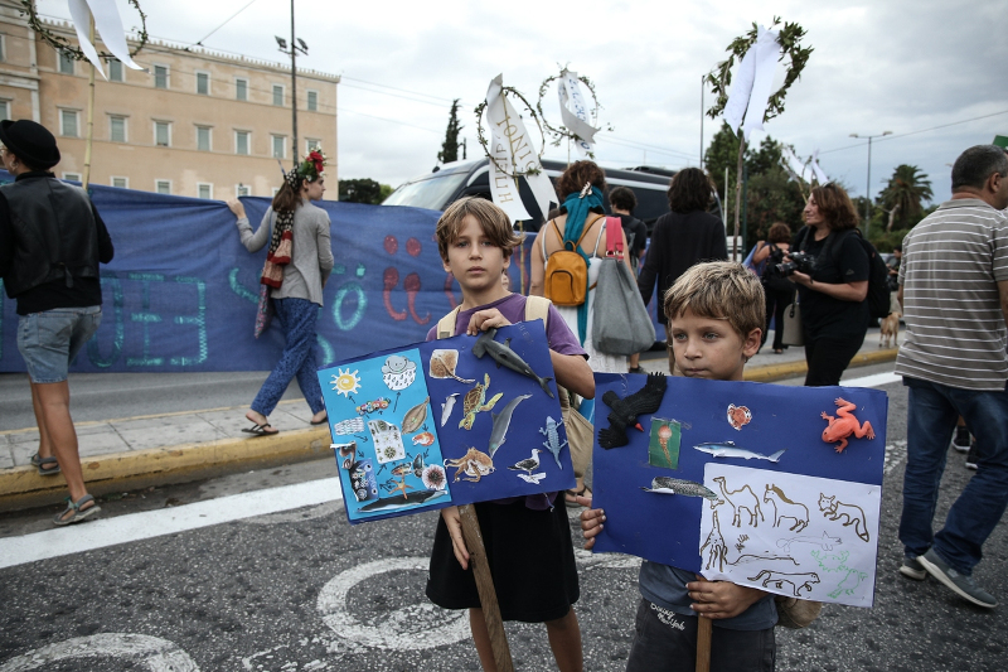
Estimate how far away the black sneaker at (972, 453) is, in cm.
457.0
